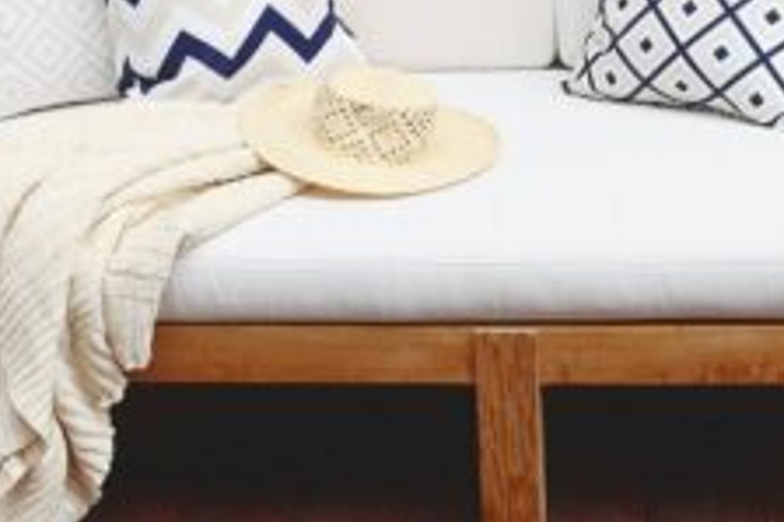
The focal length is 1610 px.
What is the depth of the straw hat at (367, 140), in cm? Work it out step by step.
Edge pixels: (239, 128), (494, 128)
Actual size ≈ 34.3 cm
Apparent size = 494 - 239 = 255 px
Depth = focal length · actual size / apparent size = 1610 · 34.3 / 255 = 216.6 cm
